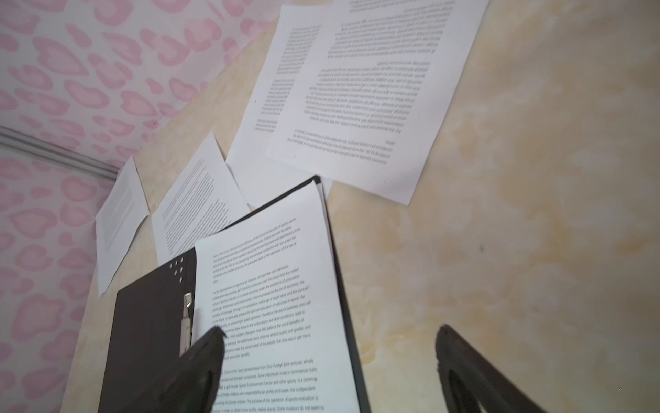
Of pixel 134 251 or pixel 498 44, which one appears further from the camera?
pixel 134 251

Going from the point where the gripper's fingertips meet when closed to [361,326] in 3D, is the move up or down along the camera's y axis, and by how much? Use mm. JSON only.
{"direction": "down", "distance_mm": 42}

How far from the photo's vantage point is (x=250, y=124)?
362 millimetres

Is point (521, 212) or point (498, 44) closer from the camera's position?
point (521, 212)

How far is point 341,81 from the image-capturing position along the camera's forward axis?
279 mm

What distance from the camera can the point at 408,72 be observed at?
234 mm

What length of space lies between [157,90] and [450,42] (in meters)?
0.60

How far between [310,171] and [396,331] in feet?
0.57

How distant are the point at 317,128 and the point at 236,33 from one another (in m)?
0.34

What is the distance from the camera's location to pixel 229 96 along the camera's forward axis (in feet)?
1.41

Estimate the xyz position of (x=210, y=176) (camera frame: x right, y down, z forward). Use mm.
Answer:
(-194, -48, 382)

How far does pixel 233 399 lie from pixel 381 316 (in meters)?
0.18

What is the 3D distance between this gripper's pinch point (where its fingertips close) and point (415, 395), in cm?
11.6

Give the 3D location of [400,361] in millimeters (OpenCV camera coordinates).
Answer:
(54, 106, 171)

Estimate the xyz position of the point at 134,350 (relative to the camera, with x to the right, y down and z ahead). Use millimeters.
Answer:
(-308, 212, 366)

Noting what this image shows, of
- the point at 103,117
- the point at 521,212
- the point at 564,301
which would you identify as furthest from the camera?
the point at 103,117

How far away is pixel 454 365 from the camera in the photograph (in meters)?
0.08

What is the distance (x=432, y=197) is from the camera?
18.9 cm

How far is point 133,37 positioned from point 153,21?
54 millimetres

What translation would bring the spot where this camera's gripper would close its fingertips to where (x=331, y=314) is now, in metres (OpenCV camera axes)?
(0.004, 0.039, 0.112)

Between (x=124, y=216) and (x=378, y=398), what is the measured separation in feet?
2.15

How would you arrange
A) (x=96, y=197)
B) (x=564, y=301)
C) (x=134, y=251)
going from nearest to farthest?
(x=564, y=301) < (x=134, y=251) < (x=96, y=197)

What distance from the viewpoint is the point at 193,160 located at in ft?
1.43

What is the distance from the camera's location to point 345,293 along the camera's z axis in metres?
0.21

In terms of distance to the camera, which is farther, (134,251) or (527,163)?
(134,251)

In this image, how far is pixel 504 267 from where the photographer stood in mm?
153

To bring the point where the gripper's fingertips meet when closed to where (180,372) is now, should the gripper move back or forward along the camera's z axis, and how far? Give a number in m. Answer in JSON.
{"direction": "back", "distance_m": 0.025}
